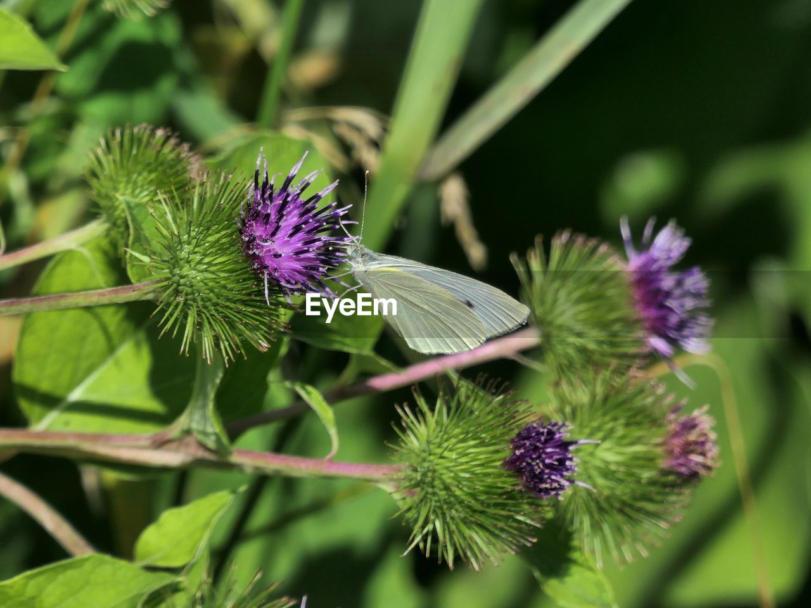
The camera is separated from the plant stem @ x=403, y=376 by 16.9 centimetres.
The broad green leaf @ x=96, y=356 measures 2.9 centimetres across.
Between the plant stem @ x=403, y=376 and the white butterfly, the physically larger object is the plant stem.
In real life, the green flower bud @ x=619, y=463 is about 3.1 centimetres long.
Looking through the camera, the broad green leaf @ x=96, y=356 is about 17.3 centimetres away.
